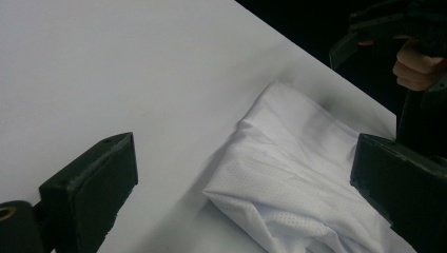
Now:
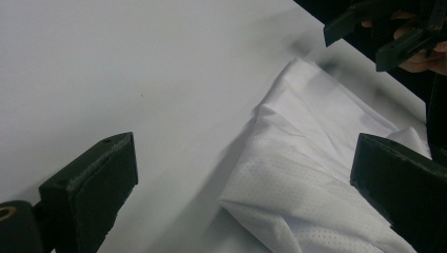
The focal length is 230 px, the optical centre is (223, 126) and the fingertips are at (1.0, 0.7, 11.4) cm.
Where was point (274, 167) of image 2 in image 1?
[247, 166]
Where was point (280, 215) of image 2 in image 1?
[251, 202]
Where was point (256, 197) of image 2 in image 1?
[231, 188]
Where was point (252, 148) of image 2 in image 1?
[230, 153]
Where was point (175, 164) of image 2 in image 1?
[169, 168]
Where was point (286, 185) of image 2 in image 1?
[255, 179]
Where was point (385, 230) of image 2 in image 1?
[333, 212]
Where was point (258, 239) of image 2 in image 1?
[235, 223]
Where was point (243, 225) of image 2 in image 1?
[223, 211]
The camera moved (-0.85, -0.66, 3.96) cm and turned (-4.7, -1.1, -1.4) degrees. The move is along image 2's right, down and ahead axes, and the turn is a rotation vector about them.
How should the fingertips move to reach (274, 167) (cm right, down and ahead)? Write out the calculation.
Same point in image 1: (247, 166)
Lens distortion: small
With the camera's turn undone = (247, 166) rotated by (4.7, 1.1, 1.4) degrees = (250, 147)
Parallax in x = 250 − 274 = -24 px
Pixels from centre = 250 − 223 = 27 px
Depth = (focal length × move right − pixels from centre × move ahead) / parallax = (230 × (-0.85) − 27 × 3.96) / (-24) = (-195.5 − 106.92) / (-24) = -302.42 / (-24) = 12.6 cm
Right of the camera = (x − centre x) × depth / focal length = (274 − 223) × 12.6 / 230 = 2.8 cm
Down from the camera = (y − centre y) × depth / focal length = (167 − 126) × 12.6 / 230 = 2.2 cm
Offset = (right, down, depth) − fingertips = (2.8, 2.2, 12.6) − (1.0, 0.7, 11.4) = (1.8, 1.5, 1.2) cm
Between the fingers? no
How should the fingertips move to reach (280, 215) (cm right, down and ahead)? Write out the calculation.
Same point in image 1: (251, 202)
Lens distortion: small
With the camera's turn undone = (251, 202) rotated by (4.7, 1.1, 1.4) degrees = (253, 182)
Parallax in y = 182 − 215 = -33 px
Pixels from centre = 182 − 126 = 56 px
Depth = (focal length × move down − pixels from centre × move ahead) / parallax = (230 × (-0.66) − 56 × 3.96) / (-33) = (-151.8 − 221.76) / (-33) = -373.56 / (-33) = 11.3 cm
Right of the camera = (x − centre x) × depth / focal length = (280 − 223) × 11.3 / 230 = 2.8 cm
Down from the camera = (y − centre y) × depth / focal length = (215 − 126) × 11.3 / 230 = 4.4 cm
Offset = (right, down, depth) − fingertips = (2.8, 4.4, 11.3) − (1.0, 0.7, 11.4) = (1.8, 3.7, -0.1) cm
Between the fingers? no
